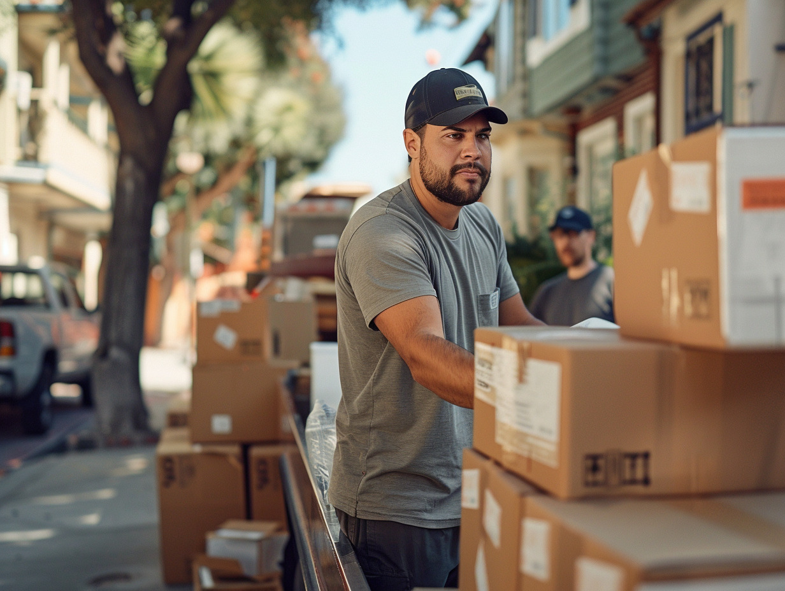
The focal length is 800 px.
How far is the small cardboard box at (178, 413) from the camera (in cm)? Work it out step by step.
Edges: (179, 394), (179, 427)
True size ~ 25.7 cm
Apparent size = 427 - 394 = 33 px
Depth = focal length * true size / apparent size = 800 * 25.7 / 33 = 623.0 cm
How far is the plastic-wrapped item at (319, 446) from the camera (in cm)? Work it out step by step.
Edges: (324, 402), (324, 503)
True size ~ 37.1 cm
Apparent size = 503 - 402 = 101 px
Depth = focal length * true size / apparent size = 800 * 37.1 / 101 = 293.9 cm
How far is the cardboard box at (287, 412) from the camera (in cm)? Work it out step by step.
Edges: (286, 379), (285, 440)
True size ~ 33.2 cm
Apparent size = sqrt((286 - 285)**2 + (440 - 379)**2) = 61 px
Depth = focal length * true size / apparent size = 800 * 33.2 / 61 = 435.4 cm
